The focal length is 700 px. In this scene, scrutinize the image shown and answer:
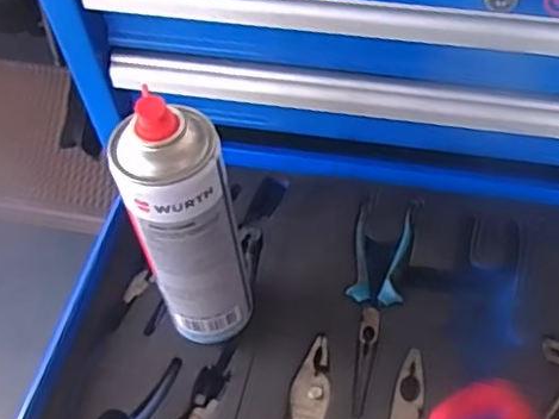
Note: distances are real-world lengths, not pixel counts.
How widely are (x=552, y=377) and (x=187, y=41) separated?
0.397 meters

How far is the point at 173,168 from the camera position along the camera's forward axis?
407mm

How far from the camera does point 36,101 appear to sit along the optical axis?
1365 mm

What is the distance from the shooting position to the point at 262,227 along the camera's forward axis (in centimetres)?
61.1

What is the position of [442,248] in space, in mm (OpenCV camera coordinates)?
(139, 33, 584)

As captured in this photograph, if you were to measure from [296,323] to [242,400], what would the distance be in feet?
0.239

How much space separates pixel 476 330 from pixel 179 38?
13.39 inches

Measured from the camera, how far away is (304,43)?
617 millimetres

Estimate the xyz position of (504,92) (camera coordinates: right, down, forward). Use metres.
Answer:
(0.209, -0.109, 0.638)

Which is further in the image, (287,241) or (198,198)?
(287,241)

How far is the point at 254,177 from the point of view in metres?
0.651

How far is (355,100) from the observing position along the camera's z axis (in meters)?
0.654

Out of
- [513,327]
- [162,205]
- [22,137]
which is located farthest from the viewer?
[22,137]

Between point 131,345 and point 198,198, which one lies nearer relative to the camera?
point 198,198

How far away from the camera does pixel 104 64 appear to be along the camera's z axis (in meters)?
0.584

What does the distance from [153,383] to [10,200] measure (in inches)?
38.67

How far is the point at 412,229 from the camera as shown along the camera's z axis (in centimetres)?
59.5

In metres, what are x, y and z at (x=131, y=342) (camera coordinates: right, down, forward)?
(-0.116, 0.105, 0.557)

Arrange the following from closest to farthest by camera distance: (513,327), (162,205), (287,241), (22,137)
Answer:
1. (162,205)
2. (513,327)
3. (287,241)
4. (22,137)

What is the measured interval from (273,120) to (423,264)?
19.8cm

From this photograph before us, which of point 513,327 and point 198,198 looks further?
point 513,327

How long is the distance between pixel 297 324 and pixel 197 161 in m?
0.195

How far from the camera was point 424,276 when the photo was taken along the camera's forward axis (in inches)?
22.42
